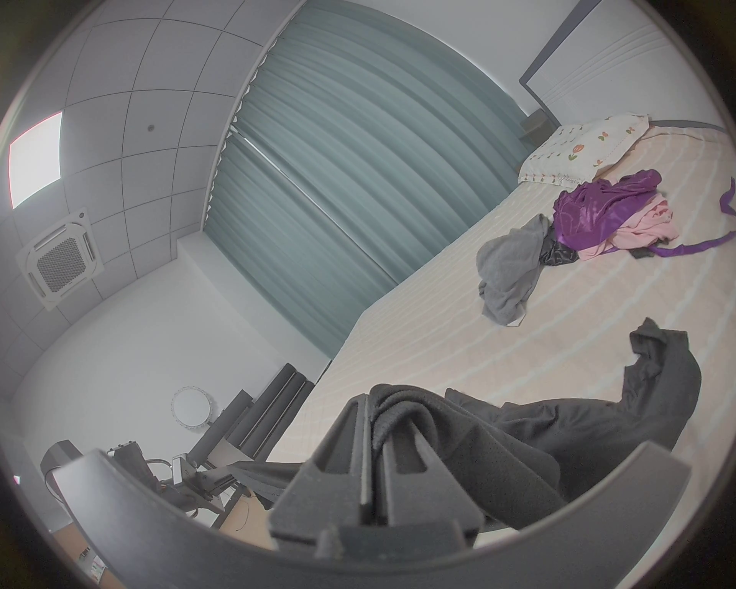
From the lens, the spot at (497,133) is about 3.3 ft away.
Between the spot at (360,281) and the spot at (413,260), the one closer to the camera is the spot at (413,260).
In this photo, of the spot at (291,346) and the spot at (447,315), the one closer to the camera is the spot at (447,315).
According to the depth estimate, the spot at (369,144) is 4.2 ft from the camera.
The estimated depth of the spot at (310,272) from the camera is 6.9 ft.
